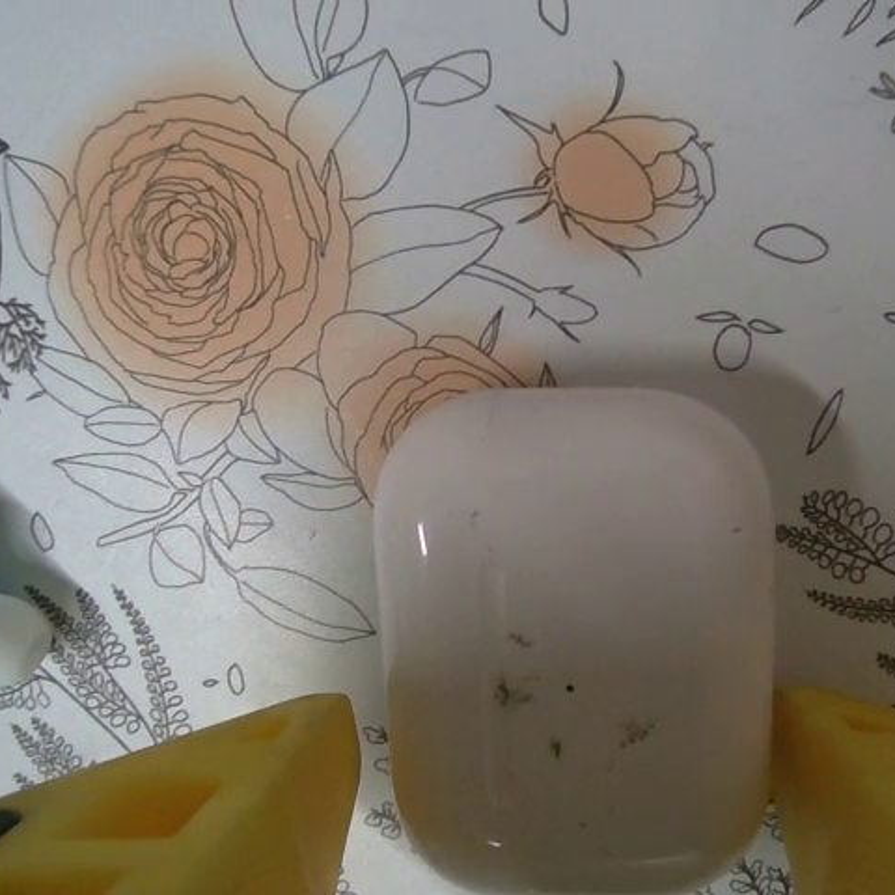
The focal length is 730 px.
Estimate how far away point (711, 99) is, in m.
0.085
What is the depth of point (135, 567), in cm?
10.2
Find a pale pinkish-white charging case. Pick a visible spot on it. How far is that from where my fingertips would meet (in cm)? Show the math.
Where the fingertips would meet: pixel (562, 724), depth ≈ 9.3 cm
Pale pinkish-white charging case: pixel (575, 536), depth ≈ 7.8 cm
Ahead = object depth - fingertip depth = 7.8 - 9.3 = -1.5 cm
Right of the fingertips ≈ 0.1 cm
Down from the fingertips ≈ -2.6 cm
Distance = sqrt(ahead^2 + right^2 + down^2) = sqrt((-1.5)^2 + 0.1^2 + (-2.6)^2) = 3.0 cm
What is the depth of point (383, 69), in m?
0.089
